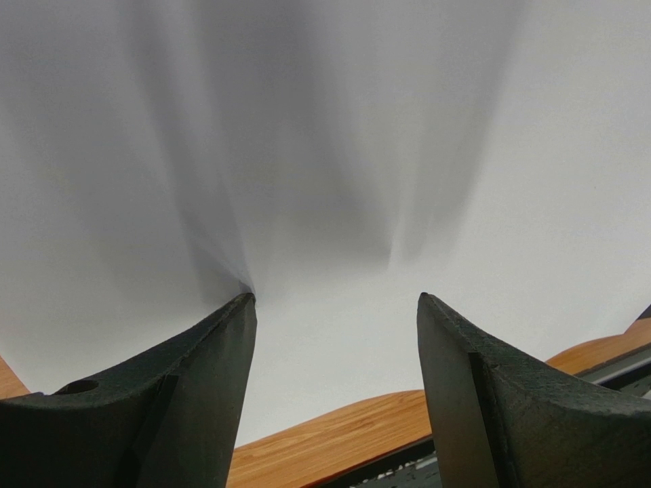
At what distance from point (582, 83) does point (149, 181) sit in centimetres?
13.4

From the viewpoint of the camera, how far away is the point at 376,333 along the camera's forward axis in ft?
0.632

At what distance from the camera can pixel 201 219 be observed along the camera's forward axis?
0.123 m

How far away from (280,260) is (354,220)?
0.027 m

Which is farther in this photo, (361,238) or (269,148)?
(361,238)

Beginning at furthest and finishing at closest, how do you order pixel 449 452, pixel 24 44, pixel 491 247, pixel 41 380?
1. pixel 491 247
2. pixel 41 380
3. pixel 449 452
4. pixel 24 44

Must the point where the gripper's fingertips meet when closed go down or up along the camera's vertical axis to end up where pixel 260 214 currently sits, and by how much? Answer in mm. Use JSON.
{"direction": "up", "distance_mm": 29}

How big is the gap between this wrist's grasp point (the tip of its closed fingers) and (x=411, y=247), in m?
0.037

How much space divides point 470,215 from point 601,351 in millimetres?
265

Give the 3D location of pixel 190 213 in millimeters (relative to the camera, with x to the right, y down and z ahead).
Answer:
(-36, -8, 120)

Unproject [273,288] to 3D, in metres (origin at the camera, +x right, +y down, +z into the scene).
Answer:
(-0.018, 0.015, 0.151)

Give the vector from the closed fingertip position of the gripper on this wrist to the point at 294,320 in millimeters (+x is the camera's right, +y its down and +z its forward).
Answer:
(-15, 9, 17)

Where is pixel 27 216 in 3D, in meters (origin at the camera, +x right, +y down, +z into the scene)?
(-0.070, -0.006, 0.105)

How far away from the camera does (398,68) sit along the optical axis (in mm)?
113

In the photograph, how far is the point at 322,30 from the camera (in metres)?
0.101

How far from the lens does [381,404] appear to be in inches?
9.88

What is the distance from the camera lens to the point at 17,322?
123 mm

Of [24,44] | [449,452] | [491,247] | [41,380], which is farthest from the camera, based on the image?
[491,247]

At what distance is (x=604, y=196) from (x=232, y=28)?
0.545 feet

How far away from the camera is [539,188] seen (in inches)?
6.46

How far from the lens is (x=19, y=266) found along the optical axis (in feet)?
0.368

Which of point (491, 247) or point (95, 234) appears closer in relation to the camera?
point (95, 234)

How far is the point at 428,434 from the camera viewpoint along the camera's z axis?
0.314 metres

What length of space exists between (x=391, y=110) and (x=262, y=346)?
101mm

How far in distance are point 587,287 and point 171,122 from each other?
0.754 ft

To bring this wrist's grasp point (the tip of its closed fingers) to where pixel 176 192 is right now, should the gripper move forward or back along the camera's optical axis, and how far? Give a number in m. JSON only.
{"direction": "back", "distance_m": 0.035}

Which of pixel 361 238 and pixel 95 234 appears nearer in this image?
pixel 95 234
